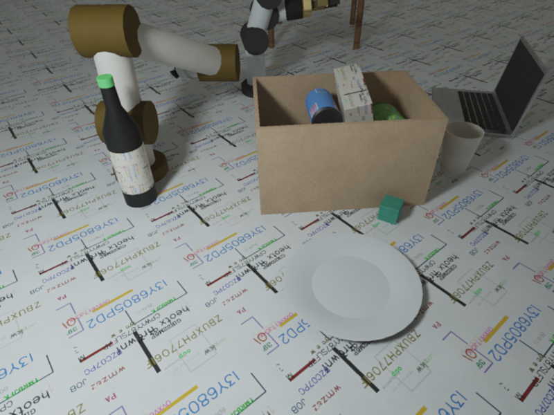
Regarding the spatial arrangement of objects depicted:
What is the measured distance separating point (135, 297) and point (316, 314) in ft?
1.096

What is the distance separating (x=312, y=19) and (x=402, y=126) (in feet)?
5.267

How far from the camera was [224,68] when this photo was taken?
110.3 centimetres

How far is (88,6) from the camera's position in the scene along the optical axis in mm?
797

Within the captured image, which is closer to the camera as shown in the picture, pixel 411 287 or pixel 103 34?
pixel 411 287

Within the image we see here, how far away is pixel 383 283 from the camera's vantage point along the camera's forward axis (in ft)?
2.419

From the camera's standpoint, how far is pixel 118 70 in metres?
0.842

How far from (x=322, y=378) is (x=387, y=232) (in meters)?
0.364

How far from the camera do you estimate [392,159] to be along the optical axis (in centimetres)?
82.6

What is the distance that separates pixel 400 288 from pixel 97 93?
1.269m

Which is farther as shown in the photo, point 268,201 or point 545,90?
point 545,90

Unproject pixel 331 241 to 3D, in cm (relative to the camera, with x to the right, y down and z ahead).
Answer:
(11.2, 6.9, 80.9)

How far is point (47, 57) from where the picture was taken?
174.2 cm

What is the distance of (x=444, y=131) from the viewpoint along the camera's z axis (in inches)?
31.15

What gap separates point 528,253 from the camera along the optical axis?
79.3 centimetres

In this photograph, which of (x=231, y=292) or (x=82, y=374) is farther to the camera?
(x=231, y=292)

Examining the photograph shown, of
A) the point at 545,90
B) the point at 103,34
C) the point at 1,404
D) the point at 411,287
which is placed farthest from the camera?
the point at 545,90

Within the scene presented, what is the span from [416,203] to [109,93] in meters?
0.699

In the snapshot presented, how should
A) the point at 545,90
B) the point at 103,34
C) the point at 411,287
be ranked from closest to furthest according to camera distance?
the point at 411,287 < the point at 103,34 < the point at 545,90

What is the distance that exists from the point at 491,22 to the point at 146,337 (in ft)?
7.311

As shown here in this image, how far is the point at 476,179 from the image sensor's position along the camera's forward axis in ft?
3.242

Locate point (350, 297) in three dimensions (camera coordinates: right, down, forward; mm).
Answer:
(133, 164, 713)

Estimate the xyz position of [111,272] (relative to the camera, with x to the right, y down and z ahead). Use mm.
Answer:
(-326, 128, 776)
